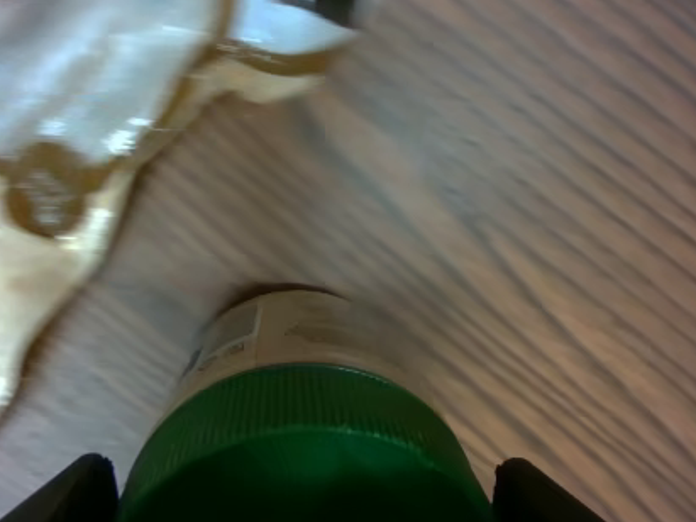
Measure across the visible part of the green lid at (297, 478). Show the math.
Real span ≈ 5.1 cm
Edges: (129, 478), (475, 478)
Apparent span = 475 − 129 = 346 px
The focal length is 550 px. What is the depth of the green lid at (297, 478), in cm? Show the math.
Distance from the camera = focal length × real span ÷ apparent span = 550 × 5.1 ÷ 346 = 8.1 cm
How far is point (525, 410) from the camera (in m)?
0.172
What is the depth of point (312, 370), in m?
0.093
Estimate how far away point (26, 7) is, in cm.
11.8
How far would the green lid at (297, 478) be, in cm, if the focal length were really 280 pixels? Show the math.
Distance from the camera = focal length × real span ÷ apparent span = 280 × 5.1 ÷ 346 = 4.1 cm
